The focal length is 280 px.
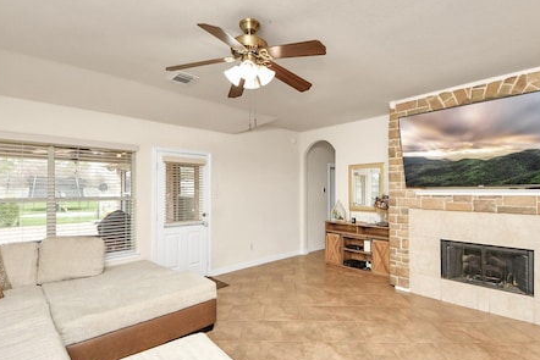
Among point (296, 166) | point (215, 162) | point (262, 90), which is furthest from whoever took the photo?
point (296, 166)

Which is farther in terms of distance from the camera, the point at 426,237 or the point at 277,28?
the point at 426,237

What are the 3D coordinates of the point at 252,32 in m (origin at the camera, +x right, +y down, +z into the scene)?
(-0.12, -1.06, 2.04)

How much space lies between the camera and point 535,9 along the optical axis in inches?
75.1

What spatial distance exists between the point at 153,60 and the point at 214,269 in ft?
10.6

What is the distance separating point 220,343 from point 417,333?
6.16 ft

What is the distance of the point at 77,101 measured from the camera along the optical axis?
130 inches

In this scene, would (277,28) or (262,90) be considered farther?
(262,90)

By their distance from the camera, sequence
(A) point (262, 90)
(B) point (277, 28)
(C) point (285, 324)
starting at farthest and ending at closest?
1. (A) point (262, 90)
2. (C) point (285, 324)
3. (B) point (277, 28)

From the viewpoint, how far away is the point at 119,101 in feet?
11.2

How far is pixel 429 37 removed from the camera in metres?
2.26

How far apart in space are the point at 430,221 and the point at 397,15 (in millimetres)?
2601

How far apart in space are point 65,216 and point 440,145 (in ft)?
15.3

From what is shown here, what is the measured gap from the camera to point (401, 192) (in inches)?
151

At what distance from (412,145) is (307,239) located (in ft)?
10.0

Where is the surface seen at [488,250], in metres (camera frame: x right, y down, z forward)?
(2.53, 0.83, 3.11)

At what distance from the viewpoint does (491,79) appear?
3070 mm

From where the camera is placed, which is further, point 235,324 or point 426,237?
point 426,237

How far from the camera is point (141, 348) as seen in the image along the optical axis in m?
2.27

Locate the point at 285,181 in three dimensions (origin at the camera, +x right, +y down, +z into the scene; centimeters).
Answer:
(32, 4, 565)

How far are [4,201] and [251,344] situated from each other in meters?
3.00

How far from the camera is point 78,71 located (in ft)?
9.25

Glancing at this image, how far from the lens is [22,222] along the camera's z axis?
313cm
